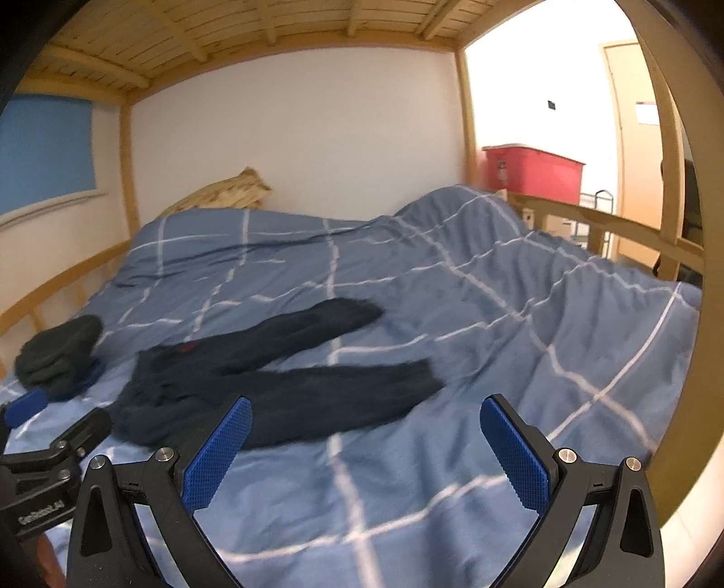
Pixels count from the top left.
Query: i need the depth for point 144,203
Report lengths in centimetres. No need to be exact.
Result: 110 cm or so.
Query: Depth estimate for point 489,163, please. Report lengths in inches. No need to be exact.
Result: Point 489,163 sits about 48 in away.
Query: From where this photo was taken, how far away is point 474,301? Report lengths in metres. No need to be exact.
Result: I'd say 0.53 m.
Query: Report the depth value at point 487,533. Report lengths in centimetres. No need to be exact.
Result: Point 487,533 sits about 14 cm away.
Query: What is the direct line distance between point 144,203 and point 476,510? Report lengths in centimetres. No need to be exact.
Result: Approximately 179 cm.
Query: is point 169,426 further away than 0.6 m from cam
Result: No
